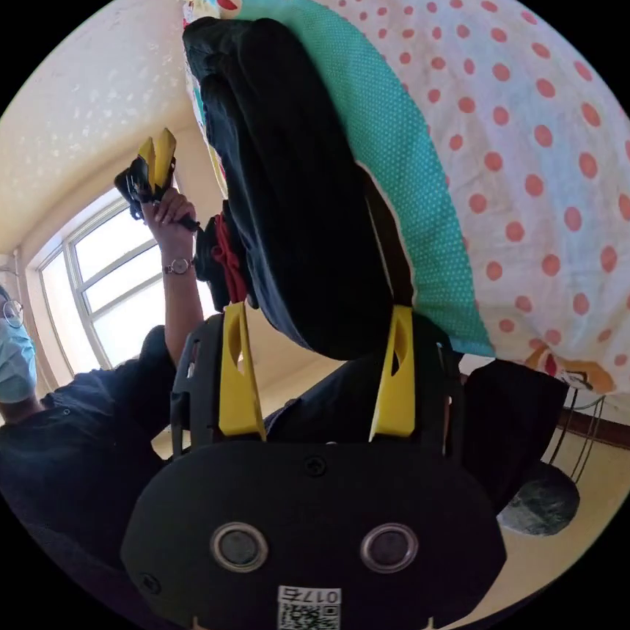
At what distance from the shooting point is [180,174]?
115.5 centimetres

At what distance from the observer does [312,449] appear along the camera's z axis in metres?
0.049

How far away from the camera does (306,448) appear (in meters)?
0.050

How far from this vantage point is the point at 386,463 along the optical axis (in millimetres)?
45

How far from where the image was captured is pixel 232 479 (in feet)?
0.134

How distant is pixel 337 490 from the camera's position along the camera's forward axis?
0.132 ft

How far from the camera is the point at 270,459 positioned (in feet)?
0.153

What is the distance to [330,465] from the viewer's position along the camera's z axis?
0.046m
